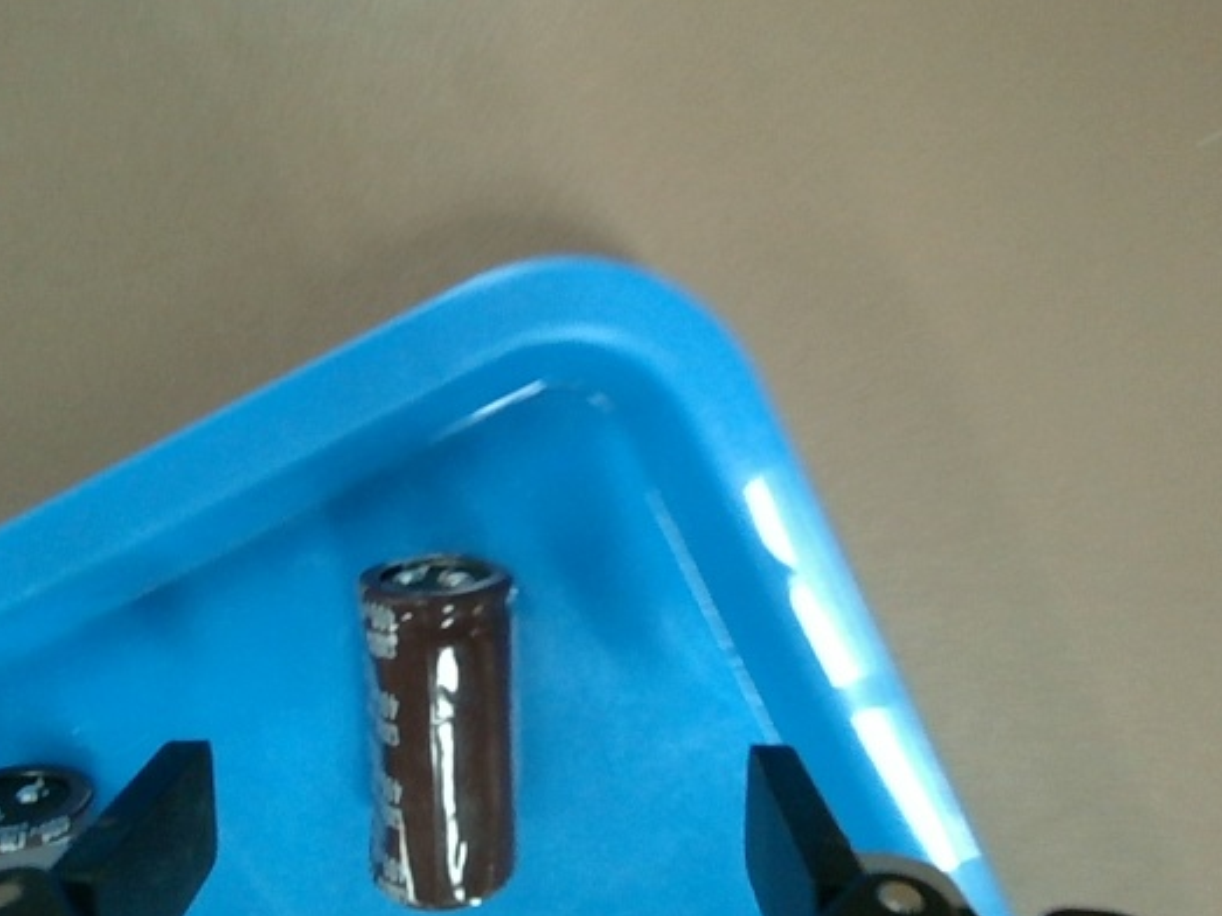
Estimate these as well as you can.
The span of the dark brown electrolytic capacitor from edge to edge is 0.025 metres.
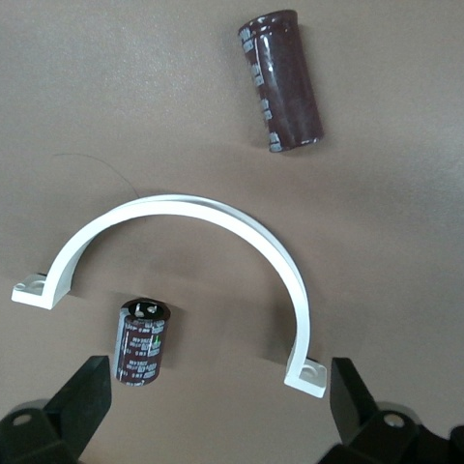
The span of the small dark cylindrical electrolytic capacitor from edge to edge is 0.028 metres.
